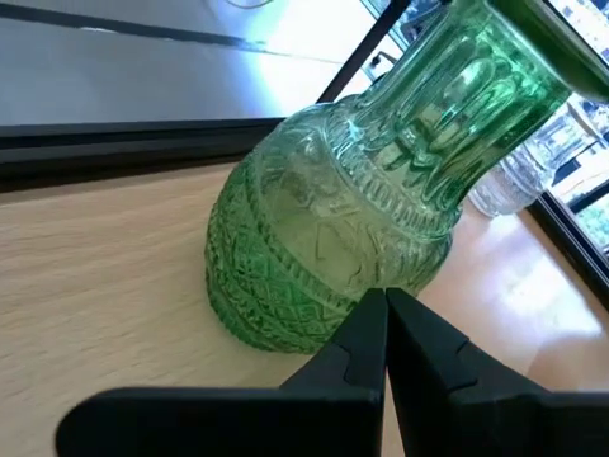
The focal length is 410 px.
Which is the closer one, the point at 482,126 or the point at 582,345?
the point at 482,126

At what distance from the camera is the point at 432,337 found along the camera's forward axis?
0.241 ft

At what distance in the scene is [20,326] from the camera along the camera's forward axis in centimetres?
12.8

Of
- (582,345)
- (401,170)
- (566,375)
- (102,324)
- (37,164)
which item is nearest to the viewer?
(401,170)

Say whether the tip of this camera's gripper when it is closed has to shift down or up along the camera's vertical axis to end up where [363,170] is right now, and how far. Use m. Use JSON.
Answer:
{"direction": "up", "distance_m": 0.036}

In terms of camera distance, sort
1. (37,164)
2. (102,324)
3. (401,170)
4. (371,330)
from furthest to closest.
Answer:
(37,164), (102,324), (401,170), (371,330)

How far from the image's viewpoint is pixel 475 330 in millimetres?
318

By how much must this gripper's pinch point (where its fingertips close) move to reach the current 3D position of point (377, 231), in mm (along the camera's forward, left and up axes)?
(2, 1, 19)

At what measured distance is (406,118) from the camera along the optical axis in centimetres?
10.1

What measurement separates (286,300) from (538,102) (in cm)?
8.3

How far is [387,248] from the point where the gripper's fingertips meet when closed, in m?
0.01

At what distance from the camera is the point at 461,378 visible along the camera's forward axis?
0.191 ft

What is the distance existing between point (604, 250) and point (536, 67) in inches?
24.92

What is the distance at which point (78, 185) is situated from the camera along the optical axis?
174 millimetres

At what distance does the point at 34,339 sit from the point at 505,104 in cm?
14.5

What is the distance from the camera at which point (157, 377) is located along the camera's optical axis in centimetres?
13.9

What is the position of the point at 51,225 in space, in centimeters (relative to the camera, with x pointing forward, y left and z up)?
(15.3, 8.9, 0.1)

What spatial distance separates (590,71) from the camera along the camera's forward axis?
3.34 inches

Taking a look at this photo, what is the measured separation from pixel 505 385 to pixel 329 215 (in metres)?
0.06

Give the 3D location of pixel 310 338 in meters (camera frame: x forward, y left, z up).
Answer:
(0.126, -0.002, -0.034)

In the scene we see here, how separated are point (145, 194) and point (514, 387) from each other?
165 millimetres

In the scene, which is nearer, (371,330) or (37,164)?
(371,330)

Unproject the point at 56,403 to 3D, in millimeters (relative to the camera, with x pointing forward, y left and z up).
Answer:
(121, 69, -49)

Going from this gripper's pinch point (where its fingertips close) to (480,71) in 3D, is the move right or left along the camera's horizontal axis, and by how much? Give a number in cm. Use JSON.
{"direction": "right", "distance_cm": 1.9}

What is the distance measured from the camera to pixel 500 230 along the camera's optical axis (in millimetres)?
452

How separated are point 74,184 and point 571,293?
509mm
